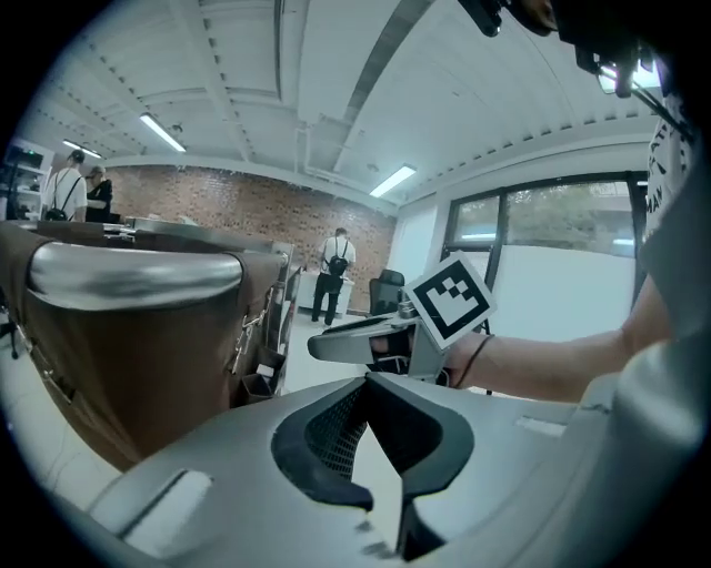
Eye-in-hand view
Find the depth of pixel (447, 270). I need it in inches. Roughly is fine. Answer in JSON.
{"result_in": 5}
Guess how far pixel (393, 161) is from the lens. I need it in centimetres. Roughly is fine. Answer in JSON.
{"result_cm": 228}
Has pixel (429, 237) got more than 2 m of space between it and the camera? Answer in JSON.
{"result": true}
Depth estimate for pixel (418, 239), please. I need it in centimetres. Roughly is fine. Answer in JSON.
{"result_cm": 288}
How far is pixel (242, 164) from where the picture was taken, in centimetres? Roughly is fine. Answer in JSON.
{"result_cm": 252}
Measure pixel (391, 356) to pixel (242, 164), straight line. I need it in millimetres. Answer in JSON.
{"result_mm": 4178}
